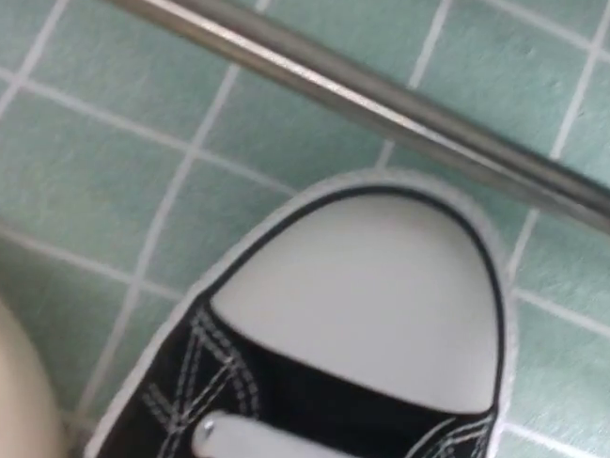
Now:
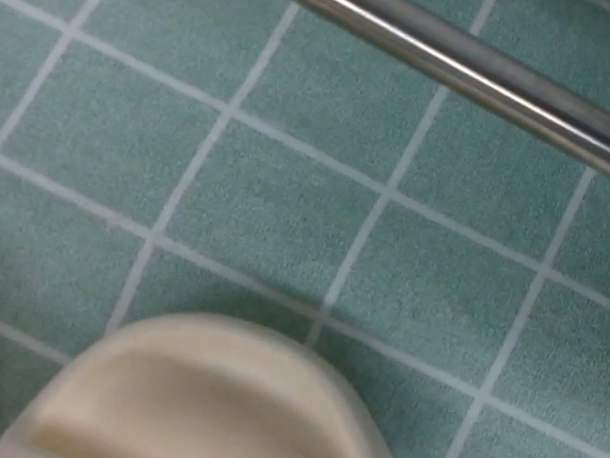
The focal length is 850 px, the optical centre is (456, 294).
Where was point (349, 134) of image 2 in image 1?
out of view
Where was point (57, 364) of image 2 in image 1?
out of view
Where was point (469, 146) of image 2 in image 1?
[120, 34]
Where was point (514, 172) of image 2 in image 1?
[170, 60]
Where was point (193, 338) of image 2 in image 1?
out of view
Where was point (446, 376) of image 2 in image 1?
[109, 269]
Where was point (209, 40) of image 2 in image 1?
out of view
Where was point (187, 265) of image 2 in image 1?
out of view
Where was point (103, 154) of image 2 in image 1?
out of view
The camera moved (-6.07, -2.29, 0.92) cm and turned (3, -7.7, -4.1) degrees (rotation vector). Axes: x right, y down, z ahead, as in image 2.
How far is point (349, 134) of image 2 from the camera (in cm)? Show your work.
Match in image 1: out of view, so can't triangulate
Depth by eye ~ 24.7 cm
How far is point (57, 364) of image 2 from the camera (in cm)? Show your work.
Match in image 1: out of view, so can't triangulate
Depth by eye ~ 23.3 cm
